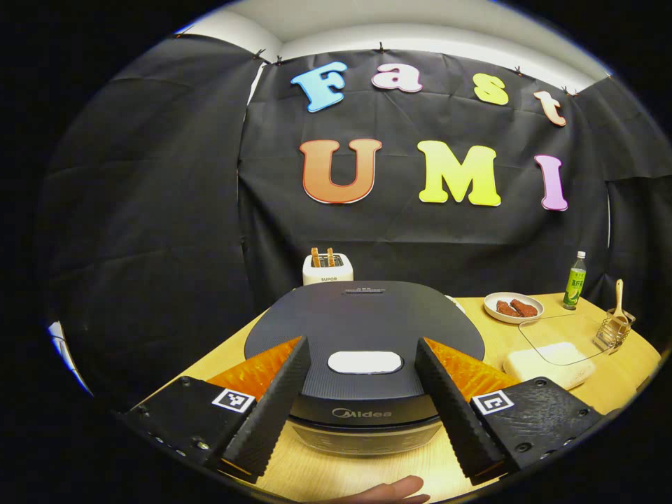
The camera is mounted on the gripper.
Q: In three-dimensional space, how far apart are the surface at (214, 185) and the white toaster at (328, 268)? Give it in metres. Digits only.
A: 0.598
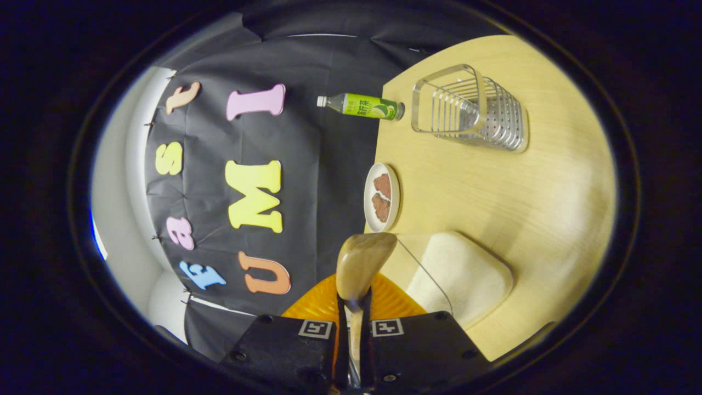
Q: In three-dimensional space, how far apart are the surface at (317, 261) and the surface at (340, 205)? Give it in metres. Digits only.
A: 0.334
